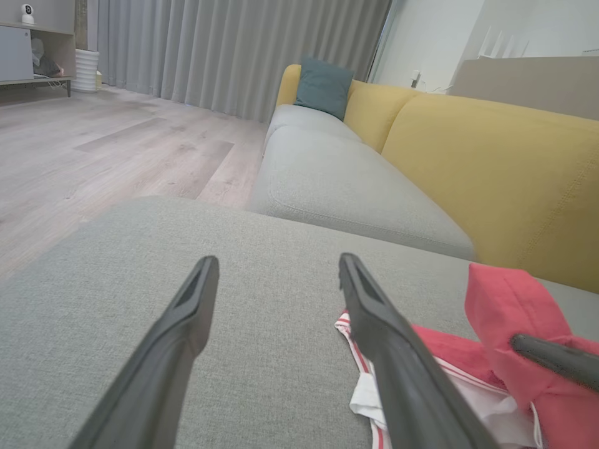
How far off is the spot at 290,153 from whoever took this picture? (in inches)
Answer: 40.5 inches
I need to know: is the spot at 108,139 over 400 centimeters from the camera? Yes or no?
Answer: No
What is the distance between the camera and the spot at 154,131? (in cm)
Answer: 216.5 centimeters
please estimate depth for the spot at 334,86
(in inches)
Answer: 106.5 inches
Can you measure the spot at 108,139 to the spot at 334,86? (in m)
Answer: 1.855 meters
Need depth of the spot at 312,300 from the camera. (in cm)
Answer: 33.5 centimeters
